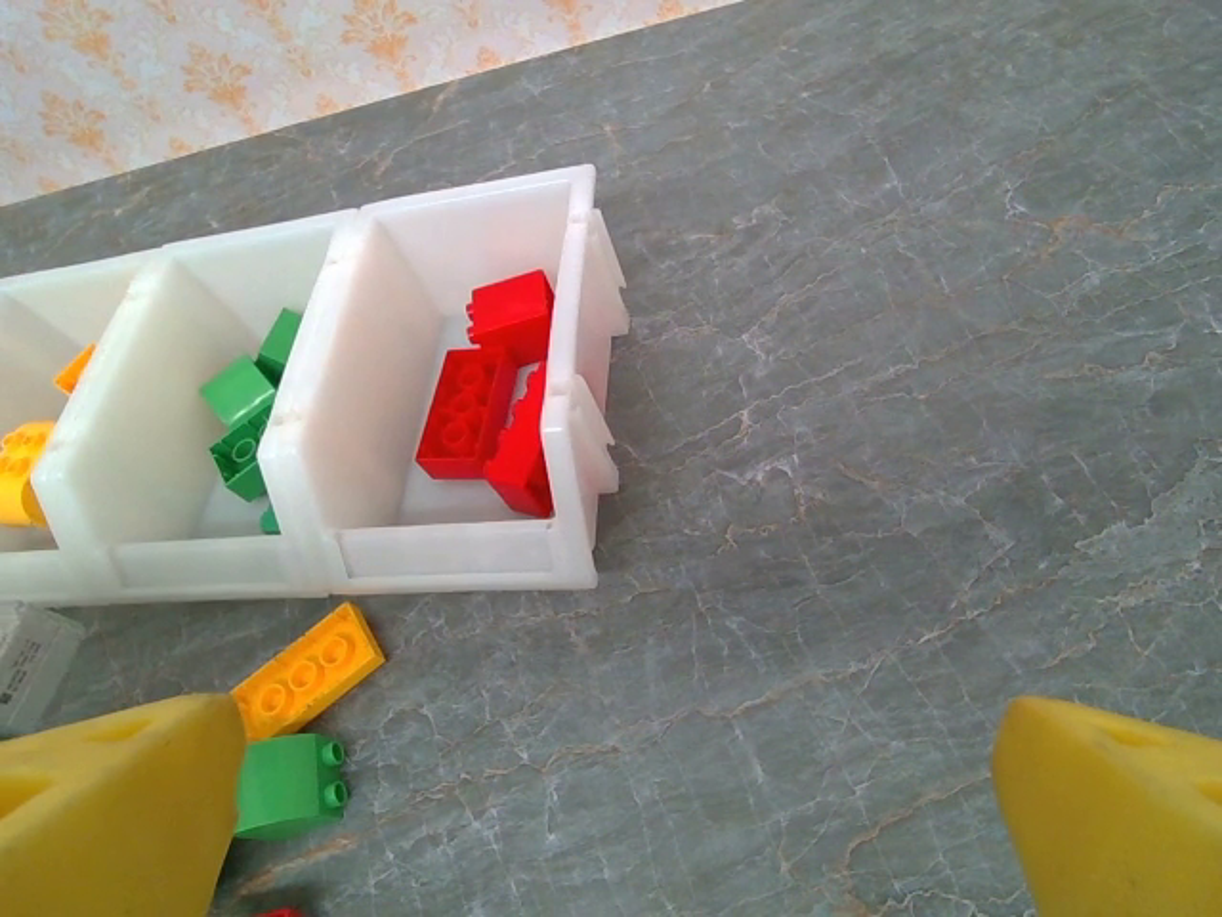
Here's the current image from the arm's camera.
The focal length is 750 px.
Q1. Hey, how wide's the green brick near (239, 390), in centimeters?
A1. Somewhere near 3.2 cm.

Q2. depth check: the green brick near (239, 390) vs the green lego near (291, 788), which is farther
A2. That's the green brick.

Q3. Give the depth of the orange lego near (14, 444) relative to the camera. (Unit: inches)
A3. Its depth is about 15.8 in.

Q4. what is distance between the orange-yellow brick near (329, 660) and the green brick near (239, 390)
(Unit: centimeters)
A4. roughly 16.1 cm

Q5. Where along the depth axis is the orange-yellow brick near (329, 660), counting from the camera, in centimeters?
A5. About 31.9 cm.

